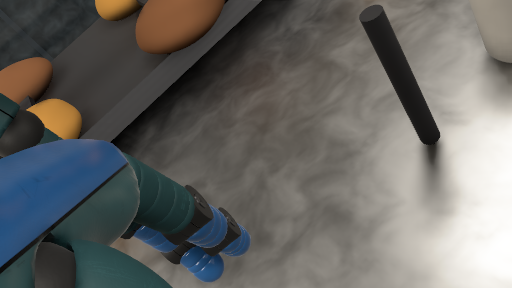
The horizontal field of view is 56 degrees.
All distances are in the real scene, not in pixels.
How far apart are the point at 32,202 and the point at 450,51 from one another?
0.535 m

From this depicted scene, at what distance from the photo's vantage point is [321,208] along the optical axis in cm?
49.8

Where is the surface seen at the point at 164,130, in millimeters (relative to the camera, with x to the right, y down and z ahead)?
(-145, -21, 765)

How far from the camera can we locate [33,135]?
0.207 meters

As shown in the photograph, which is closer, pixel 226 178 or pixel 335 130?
pixel 335 130

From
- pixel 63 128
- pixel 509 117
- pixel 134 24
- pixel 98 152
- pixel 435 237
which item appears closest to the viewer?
pixel 98 152

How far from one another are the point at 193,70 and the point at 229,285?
1.461 ft

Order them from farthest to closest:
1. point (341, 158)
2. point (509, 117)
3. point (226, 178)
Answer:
point (226, 178), point (341, 158), point (509, 117)

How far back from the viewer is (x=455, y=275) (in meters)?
0.384

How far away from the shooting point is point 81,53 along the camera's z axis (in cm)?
101.2

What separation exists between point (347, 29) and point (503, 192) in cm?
34.3

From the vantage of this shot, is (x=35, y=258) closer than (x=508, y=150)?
Yes

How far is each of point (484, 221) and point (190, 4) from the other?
510mm

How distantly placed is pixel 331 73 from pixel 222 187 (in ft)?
0.669

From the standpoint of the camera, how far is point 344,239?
18.10 inches

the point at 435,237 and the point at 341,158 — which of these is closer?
the point at 435,237

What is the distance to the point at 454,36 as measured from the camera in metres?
0.552

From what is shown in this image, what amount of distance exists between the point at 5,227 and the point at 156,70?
0.720 metres

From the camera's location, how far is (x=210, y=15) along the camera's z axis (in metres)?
0.732

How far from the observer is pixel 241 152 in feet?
2.055

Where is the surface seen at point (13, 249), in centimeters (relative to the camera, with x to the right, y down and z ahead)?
(-3.6, 1.6, 7.2)

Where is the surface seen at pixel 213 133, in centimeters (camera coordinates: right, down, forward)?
(-6.0, -1.5, 68.7)

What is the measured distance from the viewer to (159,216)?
0.501 ft
